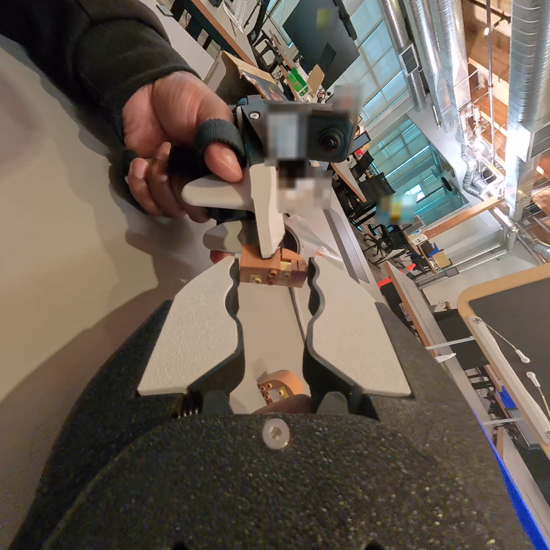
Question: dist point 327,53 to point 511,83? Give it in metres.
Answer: 2.28 meters

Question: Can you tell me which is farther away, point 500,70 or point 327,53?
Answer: point 500,70

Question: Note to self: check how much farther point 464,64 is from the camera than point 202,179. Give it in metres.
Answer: 4.14 meters

